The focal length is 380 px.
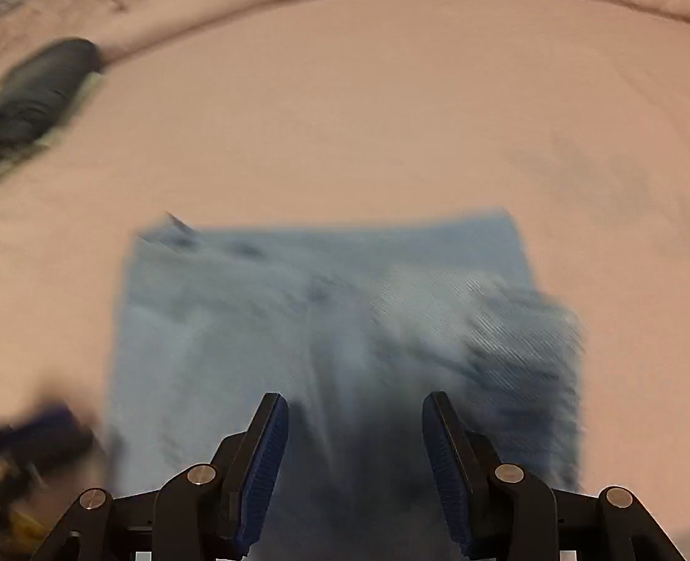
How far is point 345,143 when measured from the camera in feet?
0.884

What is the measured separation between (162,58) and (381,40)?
1.142ft

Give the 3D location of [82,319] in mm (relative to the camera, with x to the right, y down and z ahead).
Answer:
(-195, 26, 235)

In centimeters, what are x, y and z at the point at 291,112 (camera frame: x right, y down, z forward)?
(-4.7, -14.5, 30.5)

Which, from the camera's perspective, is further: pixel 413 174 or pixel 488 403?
pixel 413 174

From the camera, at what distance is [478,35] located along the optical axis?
335 mm

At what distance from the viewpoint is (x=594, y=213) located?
7.88 inches

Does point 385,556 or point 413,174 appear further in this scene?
point 413,174

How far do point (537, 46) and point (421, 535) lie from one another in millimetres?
433

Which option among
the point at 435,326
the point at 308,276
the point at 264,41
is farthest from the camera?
the point at 264,41

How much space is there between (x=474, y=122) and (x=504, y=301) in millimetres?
151

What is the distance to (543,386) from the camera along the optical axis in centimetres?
15.7

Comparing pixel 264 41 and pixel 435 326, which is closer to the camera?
pixel 435 326

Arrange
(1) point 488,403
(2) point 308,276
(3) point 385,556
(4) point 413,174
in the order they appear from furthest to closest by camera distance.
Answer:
(4) point 413,174
(2) point 308,276
(1) point 488,403
(3) point 385,556

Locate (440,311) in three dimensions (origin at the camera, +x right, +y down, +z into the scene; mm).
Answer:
(47, 15, 186)

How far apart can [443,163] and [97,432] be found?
0.928 ft

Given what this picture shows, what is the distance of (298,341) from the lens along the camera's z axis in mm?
189

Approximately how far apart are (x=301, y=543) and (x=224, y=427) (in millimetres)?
68

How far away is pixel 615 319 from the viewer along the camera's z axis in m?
0.166

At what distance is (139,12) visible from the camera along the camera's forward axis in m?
0.477

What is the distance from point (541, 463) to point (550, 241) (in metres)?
0.122

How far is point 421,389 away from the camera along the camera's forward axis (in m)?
0.168

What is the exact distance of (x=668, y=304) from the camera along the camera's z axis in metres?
0.161
